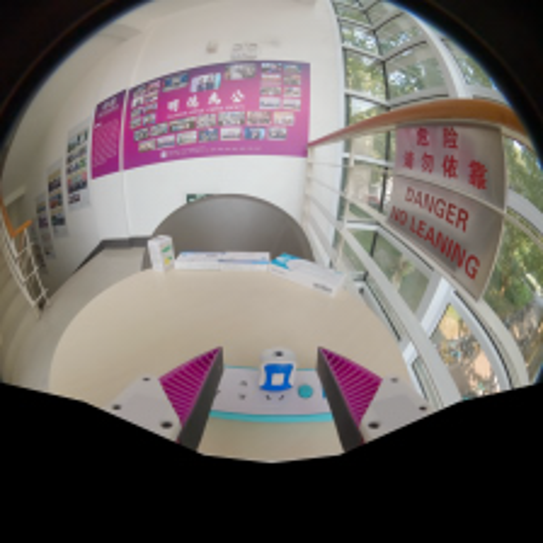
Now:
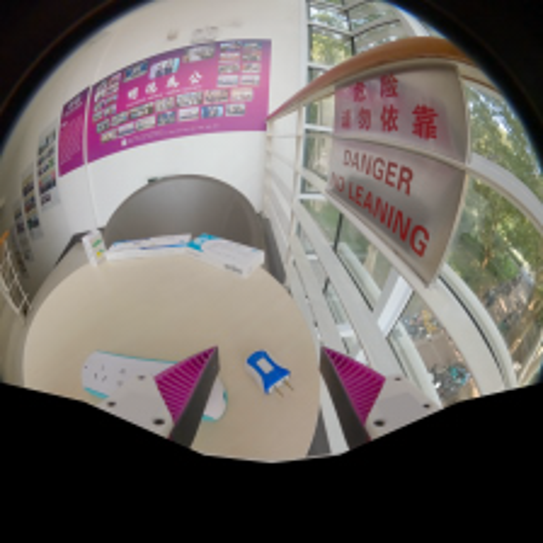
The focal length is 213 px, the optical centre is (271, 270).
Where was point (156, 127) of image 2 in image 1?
[197, 143]
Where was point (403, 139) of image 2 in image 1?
[461, 186]
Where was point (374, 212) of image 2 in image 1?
[435, 243]
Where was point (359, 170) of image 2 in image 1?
[422, 207]
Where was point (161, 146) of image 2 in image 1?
[202, 163]
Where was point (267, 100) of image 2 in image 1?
[308, 126]
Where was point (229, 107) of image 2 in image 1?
[270, 131]
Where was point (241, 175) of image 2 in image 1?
[280, 200]
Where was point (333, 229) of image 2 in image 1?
hidden
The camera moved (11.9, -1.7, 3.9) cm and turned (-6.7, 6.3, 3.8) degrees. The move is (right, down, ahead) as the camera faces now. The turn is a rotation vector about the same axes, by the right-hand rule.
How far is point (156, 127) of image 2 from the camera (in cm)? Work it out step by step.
In image 1: (197, 143)
Lens distortion: too large to triangulate
Estimated depth ≈ 151.5 cm
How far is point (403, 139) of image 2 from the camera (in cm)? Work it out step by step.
In image 1: (461, 186)
Lens distortion: too large to triangulate
Estimated depth ≈ 21.0 cm
